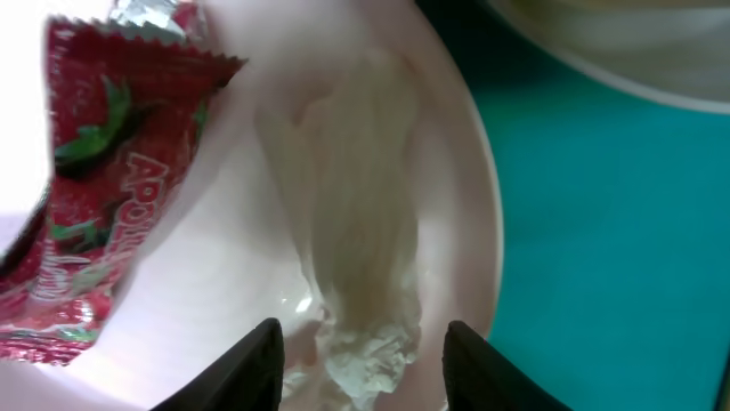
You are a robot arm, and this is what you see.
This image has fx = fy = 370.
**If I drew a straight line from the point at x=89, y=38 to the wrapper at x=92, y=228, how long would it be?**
Approx. 39 millimeters

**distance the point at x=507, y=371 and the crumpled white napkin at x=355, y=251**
Approx. 49 millimeters

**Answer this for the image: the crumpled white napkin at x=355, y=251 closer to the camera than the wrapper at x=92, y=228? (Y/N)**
N

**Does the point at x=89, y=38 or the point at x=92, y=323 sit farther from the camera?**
The point at x=92, y=323

